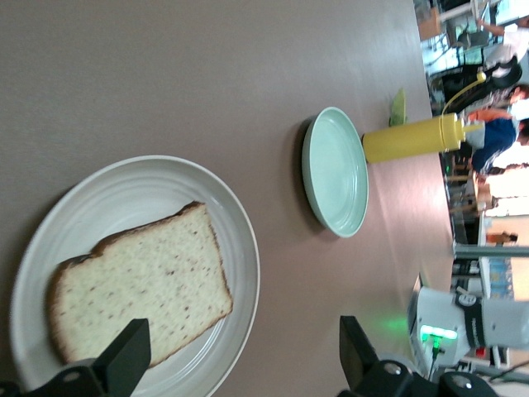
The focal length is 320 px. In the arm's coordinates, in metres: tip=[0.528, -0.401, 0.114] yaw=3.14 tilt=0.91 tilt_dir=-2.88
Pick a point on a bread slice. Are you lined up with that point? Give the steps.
Bread slice: pixel (157, 270)
Spot straight below the gripper: (139, 301)
Error right in the image ≈ 0.014 m
Error up in the image ≈ 0.021 m
Image right, in the arm's axes = (cos(yaw), sin(yaw)) = (cos(3.14), sin(3.14)) = (-1.000, 0.002)
Image up, in the arm's axes = (-sin(yaw), cos(yaw)) = (-0.002, -1.000)
Move = error right · image right + error up · image up = 0.014 · (-1.000, 0.002) + 0.021 · (-0.002, -1.000) = (-0.014, -0.021) m
New position = tip + move = (0.528, -0.401) + (-0.014, -0.021) = (0.514, -0.422) m
Length of the move = √((-0.014)² + (-0.021)²) = 0.025 m
Lined up (within 0.02 m)? 0.025 ≥ 0.02, so no
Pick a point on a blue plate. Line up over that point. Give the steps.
Blue plate: pixel (333, 159)
Spot straight below the gripper: (139, 301)
Error right in the image ≈ 0.341 m
Error up in the image ≈ 0.173 m
Image right, in the arm's axes = (cos(yaw), sin(yaw)) = (cos(3.14), sin(3.14)) = (-1.000, 0.002)
Image up, in the arm's axes = (-sin(yaw), cos(yaw)) = (-0.002, -1.000)
Move = error right · image right + error up · image up = 0.341 · (-1.000, 0.002) + 0.173 · (-0.002, -1.000) = (-0.341, -0.172) m
New position = tip + move = (0.528, -0.401) + (-0.341, -0.172) = (0.187, -0.573) m
Length of the move = √((-0.341)² + (-0.172)²) = 0.382 m
Lined up to begin with (within 0.02 m)? 0.382 ≥ 0.02, so no
